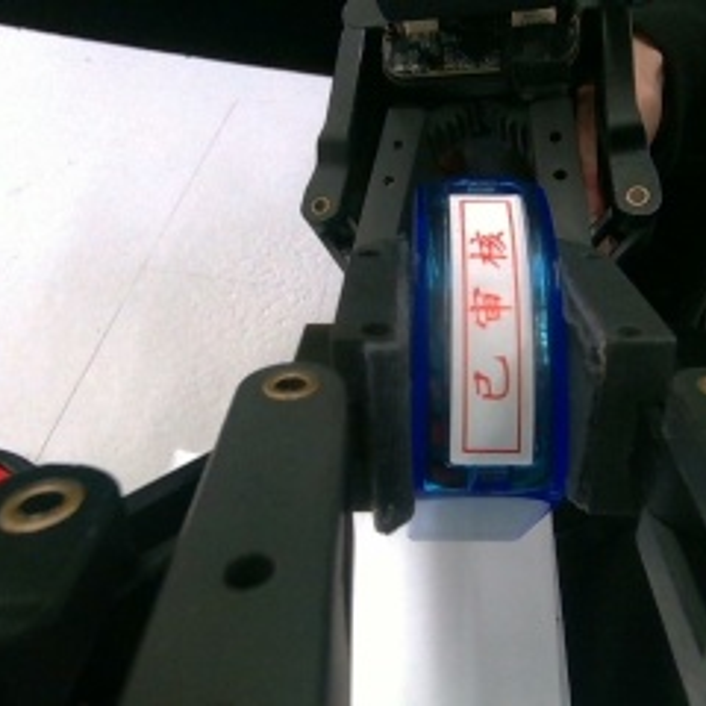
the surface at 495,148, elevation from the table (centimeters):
13.7
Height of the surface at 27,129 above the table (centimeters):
0.0
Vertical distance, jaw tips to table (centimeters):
14.7
